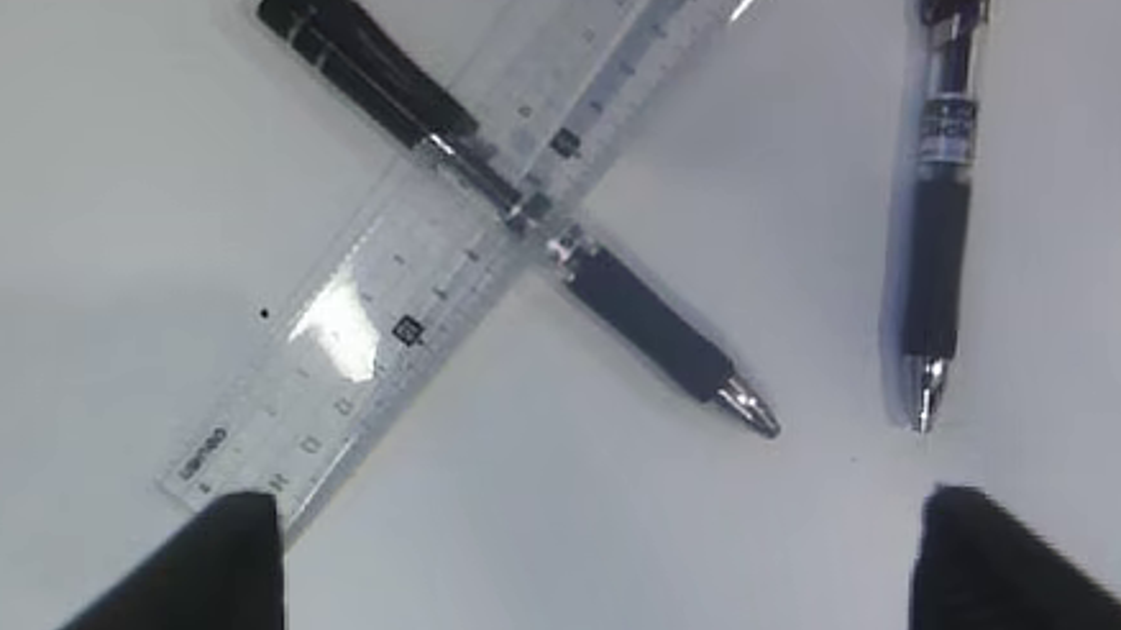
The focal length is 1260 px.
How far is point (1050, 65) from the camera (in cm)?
28.6
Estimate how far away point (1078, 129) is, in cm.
28.6
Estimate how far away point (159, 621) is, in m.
0.092
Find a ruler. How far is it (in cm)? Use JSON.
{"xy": [612, 14], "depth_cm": 26.9}
